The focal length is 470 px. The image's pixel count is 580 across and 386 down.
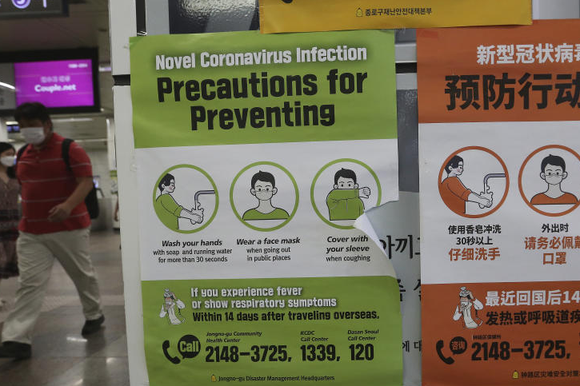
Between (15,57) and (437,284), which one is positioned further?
(15,57)

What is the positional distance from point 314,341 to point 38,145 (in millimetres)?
3304

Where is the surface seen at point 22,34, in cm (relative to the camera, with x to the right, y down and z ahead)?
(-396, -235, 729)

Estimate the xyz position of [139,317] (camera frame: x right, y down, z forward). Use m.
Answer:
(-0.40, 0.33, 1.29)

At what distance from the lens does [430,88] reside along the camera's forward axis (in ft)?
3.81

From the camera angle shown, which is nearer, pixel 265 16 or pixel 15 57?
pixel 265 16

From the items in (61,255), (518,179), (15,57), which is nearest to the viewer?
(518,179)

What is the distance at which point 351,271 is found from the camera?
1.21 m

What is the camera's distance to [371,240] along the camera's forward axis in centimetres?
119

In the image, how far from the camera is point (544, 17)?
1.16 metres

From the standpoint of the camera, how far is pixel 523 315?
1.17 metres

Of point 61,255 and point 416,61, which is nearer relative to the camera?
point 416,61

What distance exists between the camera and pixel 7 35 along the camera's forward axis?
732 centimetres

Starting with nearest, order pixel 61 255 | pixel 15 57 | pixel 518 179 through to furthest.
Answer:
1. pixel 518 179
2. pixel 61 255
3. pixel 15 57

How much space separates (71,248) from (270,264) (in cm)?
326

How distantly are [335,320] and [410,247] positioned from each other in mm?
271

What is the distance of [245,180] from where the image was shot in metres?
1.22

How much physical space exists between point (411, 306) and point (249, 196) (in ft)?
1.68

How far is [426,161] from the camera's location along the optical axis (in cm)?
117

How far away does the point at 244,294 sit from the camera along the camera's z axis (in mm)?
1241

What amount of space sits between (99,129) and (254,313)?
62.8 feet

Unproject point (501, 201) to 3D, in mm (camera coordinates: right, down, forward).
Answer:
(533, 22, 1160)

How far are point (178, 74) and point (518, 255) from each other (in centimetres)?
98
